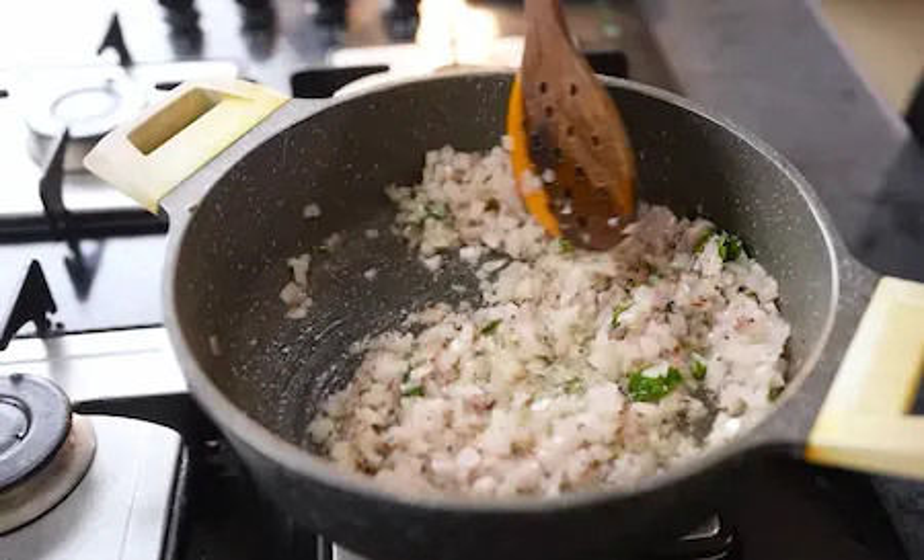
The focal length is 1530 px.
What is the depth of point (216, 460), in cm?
65.6
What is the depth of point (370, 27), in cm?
88.2
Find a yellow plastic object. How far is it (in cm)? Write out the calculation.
Position in the image: (179, 136)
Edges: (103, 179), (267, 89)
Apparent size = sqrt((267 - 103)**2 + (179 - 89)**2) = 187 px
Actual size ~ 8.2 cm
Distance from the camera = focal length * actual size / apparent size = 1530 * 8.2 / 187 = 67.1 cm
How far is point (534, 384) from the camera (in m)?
0.69
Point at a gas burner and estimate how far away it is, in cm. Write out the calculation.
Position in the image: (79, 113)
Edges: (27, 140), (144, 89)
Apparent size = sqrt((144 - 27)**2 + (140 - 89)**2) = 128 px
Actual size ~ 6.6 cm
Distance from the camera = focal length * actual size / apparent size = 1530 * 6.6 / 128 = 78.9 cm
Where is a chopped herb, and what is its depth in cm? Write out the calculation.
Position in the image: (653, 386)
Edges: (629, 390), (682, 378)
Apparent size = sqrt((682 - 629)**2 + (390 - 378)**2) = 54 px
Actual size ~ 2.4 cm
Distance from the camera = focal length * actual size / apparent size = 1530 * 2.4 / 54 = 68.0 cm
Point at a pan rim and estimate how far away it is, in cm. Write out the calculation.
Position in the image: (502, 505)
Edges: (206, 413), (834, 284)
Apparent size = sqrt((834 - 206)**2 + (413 - 284)**2) = 641 px
Actual size ~ 22.4 cm
Distance from the camera = focal length * actual size / apparent size = 1530 * 22.4 / 641 = 53.5 cm
